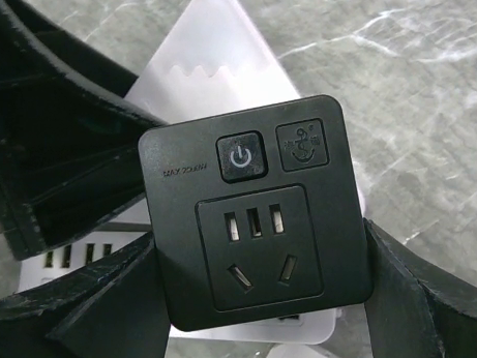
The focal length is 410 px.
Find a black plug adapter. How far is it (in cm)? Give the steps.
Position in the image: (254, 202)
Opposite edges: (237, 113), (274, 317)
Apparent span = sqrt((274 - 237)^2 + (317 - 113)^2) = 207 px
True span ≈ 5.8 cm
Depth = focal length * true span / apparent span = 410 * 5.8 / 207 = 11.5 cm
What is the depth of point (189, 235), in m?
0.11
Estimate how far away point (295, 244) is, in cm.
11.4
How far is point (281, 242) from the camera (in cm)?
11.4
